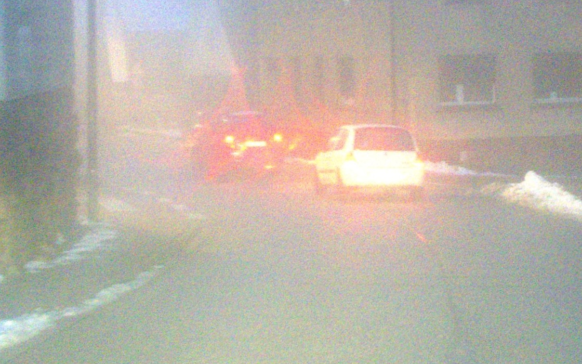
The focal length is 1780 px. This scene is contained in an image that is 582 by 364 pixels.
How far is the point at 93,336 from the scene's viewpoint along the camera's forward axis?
489 inches

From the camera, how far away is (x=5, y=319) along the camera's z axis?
13.0 meters

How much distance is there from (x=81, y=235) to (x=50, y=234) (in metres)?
2.21

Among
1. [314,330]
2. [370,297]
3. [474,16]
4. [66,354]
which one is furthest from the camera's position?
[474,16]

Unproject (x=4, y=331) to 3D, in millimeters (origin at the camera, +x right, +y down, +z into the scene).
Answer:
(-1906, 987, 11913)

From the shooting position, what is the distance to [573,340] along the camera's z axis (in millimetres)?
12564

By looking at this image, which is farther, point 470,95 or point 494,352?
point 470,95

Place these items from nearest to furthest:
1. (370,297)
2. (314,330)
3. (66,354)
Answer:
1. (66,354)
2. (314,330)
3. (370,297)

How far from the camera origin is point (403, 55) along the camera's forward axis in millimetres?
50144

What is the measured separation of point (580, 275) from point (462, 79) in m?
32.4

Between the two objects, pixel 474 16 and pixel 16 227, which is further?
pixel 474 16

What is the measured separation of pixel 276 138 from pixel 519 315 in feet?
102

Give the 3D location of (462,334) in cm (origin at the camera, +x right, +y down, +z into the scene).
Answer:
(123, 108, 1272)

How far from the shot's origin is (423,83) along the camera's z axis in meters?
49.7

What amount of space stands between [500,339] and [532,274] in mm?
5461

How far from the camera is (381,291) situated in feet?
52.8

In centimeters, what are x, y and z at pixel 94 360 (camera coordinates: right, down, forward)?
(-120, 108, 1094)

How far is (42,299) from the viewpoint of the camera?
13967mm

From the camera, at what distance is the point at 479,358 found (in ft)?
37.5

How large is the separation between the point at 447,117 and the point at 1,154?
115 ft

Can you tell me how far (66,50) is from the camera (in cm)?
2068

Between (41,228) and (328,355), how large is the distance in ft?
22.1

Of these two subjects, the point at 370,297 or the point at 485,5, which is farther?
the point at 485,5
